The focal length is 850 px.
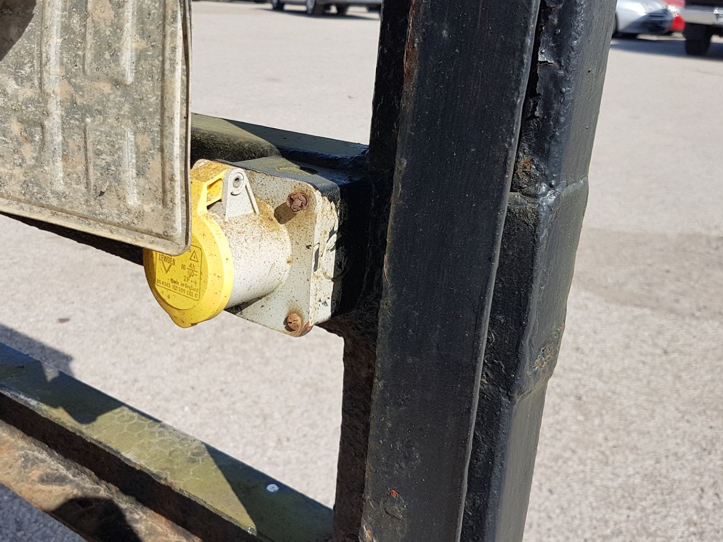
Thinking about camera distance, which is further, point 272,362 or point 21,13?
point 272,362

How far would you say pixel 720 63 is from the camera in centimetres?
1247

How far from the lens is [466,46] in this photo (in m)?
0.72

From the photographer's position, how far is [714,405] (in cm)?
283

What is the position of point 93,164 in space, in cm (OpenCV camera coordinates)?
(-28, -11, 86)

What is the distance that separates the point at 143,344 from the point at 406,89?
7.81 ft

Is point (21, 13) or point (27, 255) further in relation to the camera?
point (27, 255)

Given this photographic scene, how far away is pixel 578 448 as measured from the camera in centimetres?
255

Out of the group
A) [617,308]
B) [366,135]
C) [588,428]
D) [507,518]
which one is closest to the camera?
[507,518]

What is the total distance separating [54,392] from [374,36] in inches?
499

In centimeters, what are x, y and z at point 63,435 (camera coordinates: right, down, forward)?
(-49, 27, 139)

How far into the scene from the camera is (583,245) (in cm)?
427

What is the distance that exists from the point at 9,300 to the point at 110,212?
2.59m

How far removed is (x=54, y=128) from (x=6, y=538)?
148cm

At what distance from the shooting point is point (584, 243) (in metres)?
4.30

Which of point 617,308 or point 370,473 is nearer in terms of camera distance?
point 370,473

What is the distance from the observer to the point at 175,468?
4.19ft

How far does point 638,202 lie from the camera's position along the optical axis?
16.9ft

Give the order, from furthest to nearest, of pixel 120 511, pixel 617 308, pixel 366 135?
1. pixel 366 135
2. pixel 617 308
3. pixel 120 511

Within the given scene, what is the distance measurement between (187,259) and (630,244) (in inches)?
149

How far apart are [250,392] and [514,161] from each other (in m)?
2.07

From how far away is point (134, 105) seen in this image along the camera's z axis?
0.81 meters

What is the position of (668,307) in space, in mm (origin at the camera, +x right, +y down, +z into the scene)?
(1238, 145, 3562)
